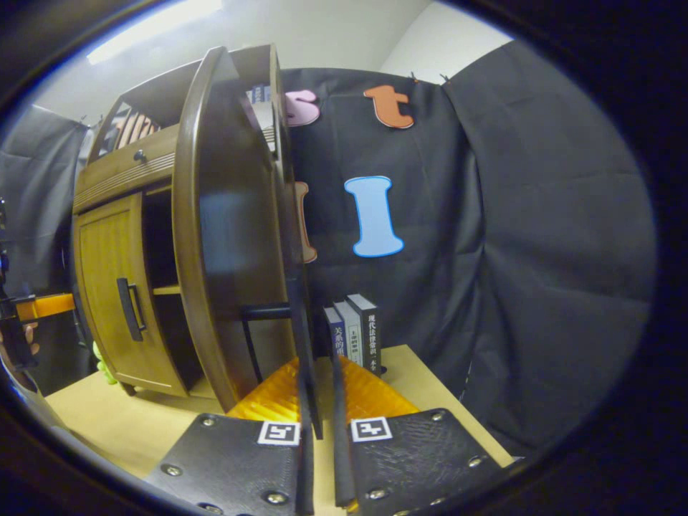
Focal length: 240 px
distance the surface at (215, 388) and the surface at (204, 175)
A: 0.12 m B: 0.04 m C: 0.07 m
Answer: A: 0.12 m
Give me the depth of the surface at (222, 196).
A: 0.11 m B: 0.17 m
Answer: A: 0.11 m
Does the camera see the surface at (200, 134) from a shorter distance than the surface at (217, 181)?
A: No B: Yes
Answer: B: Yes
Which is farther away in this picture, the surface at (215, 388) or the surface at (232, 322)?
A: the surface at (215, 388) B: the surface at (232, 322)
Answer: B: the surface at (232, 322)
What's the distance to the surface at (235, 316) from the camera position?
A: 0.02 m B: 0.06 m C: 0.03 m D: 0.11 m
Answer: D: 0.11 m
